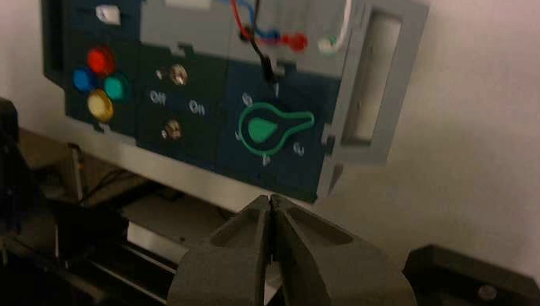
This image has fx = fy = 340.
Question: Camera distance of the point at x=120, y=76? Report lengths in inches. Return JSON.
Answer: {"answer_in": 13.2}

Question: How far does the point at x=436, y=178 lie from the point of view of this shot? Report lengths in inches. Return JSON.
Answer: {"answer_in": 13.1}

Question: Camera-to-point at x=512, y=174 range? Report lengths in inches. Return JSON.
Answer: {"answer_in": 12.1}

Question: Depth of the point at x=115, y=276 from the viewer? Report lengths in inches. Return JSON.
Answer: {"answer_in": 17.8}

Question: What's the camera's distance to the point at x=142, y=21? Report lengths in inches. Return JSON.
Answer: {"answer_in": 12.3}

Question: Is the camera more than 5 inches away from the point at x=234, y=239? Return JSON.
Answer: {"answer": false}

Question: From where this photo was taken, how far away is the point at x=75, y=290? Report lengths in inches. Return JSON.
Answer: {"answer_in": 17.2}

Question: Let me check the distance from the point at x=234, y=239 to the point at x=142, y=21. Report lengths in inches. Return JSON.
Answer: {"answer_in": 11.3}

